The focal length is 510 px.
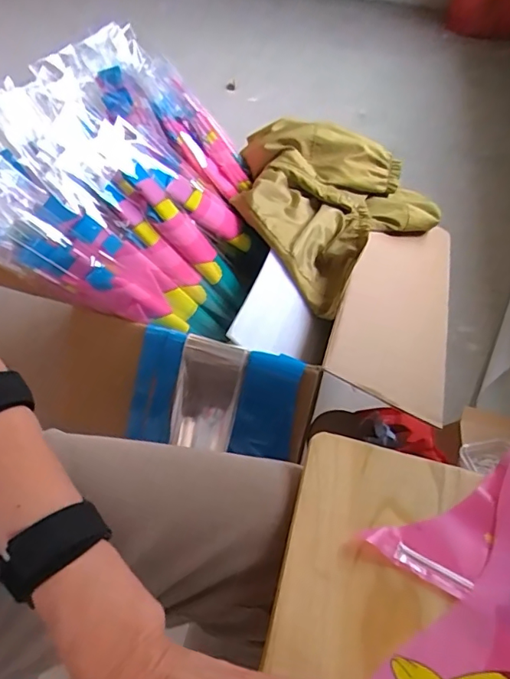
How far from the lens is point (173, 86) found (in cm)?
92.7

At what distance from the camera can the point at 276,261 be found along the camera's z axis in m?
0.866

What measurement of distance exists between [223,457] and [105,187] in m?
0.458

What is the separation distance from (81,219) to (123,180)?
0.297 feet

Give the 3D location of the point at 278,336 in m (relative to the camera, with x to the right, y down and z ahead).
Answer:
(0.036, -0.004, 0.773)

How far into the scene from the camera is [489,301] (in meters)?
1.410

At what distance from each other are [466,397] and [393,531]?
2.923 ft

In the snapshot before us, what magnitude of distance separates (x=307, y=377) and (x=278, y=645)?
0.400 m

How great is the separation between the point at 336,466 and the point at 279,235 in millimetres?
529

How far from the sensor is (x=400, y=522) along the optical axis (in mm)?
411

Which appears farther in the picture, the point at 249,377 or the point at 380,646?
the point at 249,377

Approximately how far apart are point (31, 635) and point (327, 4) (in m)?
2.177

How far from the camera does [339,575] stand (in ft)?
1.269

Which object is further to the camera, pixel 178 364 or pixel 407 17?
pixel 407 17

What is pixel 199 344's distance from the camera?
746 millimetres

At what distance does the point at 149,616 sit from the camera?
284mm

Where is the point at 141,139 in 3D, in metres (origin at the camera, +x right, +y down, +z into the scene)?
(-0.173, -0.304, 0.770)

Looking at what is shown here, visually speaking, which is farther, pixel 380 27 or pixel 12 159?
pixel 380 27

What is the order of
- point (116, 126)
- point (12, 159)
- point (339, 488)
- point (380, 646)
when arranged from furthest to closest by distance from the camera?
point (116, 126)
point (12, 159)
point (339, 488)
point (380, 646)

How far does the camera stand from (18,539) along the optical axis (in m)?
0.270

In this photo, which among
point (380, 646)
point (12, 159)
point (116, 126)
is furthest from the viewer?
point (116, 126)

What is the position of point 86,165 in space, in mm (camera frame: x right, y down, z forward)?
(-230, -239, 695)

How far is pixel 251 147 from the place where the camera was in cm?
102.9
